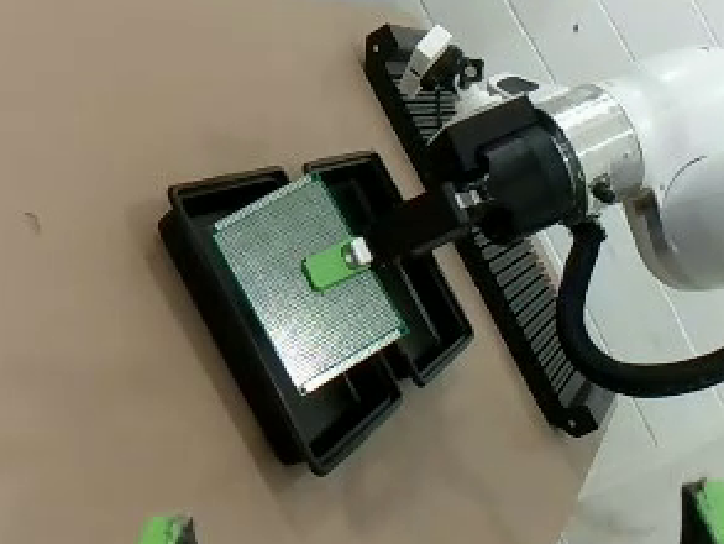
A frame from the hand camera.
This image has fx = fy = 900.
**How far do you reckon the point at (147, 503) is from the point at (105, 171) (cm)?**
19.8 cm.

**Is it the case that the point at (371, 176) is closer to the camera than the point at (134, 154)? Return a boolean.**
False

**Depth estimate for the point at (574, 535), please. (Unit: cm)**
215.2 cm.

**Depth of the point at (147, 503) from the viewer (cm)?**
42.9 cm.

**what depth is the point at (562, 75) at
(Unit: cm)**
197.6 cm.

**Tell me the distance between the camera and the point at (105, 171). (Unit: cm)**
51.5 cm.

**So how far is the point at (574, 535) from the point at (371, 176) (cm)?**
165.6 cm.

